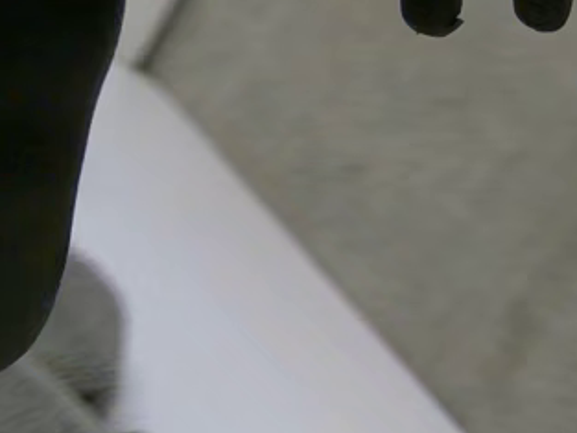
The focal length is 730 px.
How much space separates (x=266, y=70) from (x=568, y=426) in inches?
19.86

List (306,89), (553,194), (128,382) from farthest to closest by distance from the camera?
1. (306,89)
2. (553,194)
3. (128,382)

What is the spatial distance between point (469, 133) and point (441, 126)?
0.03 m

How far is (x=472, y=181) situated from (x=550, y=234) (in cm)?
9.1

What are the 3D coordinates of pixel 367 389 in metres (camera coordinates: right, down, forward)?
(0.065, 0.143, 0.588)

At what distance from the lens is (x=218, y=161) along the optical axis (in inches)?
33.32

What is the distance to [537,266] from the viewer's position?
1.943 feet

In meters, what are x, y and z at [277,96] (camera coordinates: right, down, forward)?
(-0.010, -0.130, 0.824)

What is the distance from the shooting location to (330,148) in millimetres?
762

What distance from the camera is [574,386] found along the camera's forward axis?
0.55m

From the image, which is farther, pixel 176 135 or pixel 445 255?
pixel 176 135

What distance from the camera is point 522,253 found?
1.979ft

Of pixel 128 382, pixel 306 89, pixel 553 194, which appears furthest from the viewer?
pixel 306 89

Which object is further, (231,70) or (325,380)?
(231,70)

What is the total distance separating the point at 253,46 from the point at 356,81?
16.2 centimetres

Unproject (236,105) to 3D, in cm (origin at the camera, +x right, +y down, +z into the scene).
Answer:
(-5.6, -12.5, 86.5)

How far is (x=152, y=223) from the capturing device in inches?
24.90

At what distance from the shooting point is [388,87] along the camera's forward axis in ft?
2.38

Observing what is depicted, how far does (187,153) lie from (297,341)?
30.0cm

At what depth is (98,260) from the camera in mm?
540

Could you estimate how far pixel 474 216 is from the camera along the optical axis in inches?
25.16

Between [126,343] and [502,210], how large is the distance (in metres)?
0.33

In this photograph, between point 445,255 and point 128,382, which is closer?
point 128,382
